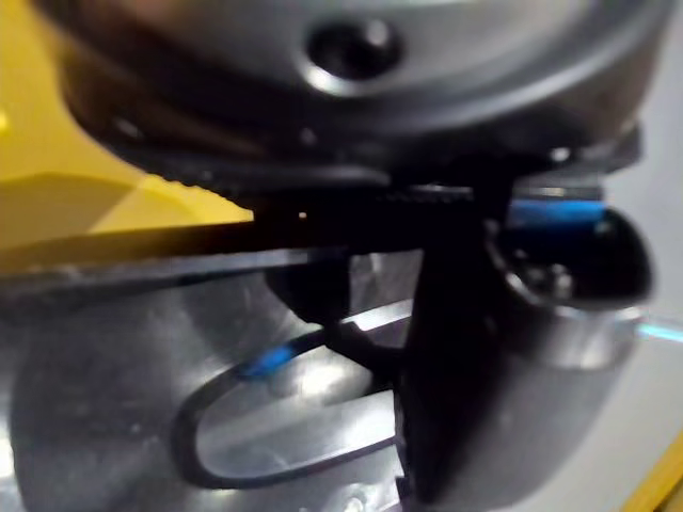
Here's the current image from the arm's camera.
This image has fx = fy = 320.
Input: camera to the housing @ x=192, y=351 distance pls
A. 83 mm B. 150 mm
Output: A
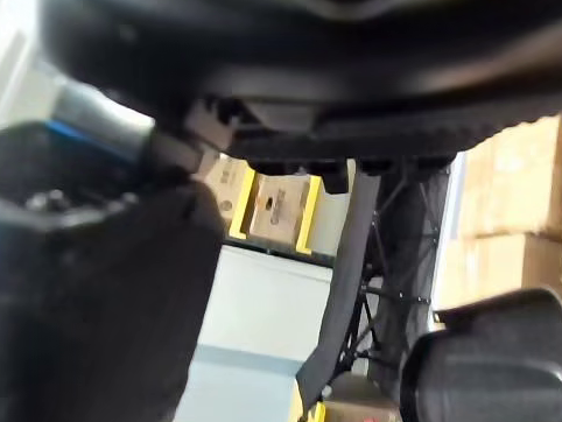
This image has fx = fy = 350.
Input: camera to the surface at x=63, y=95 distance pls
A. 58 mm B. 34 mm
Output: A
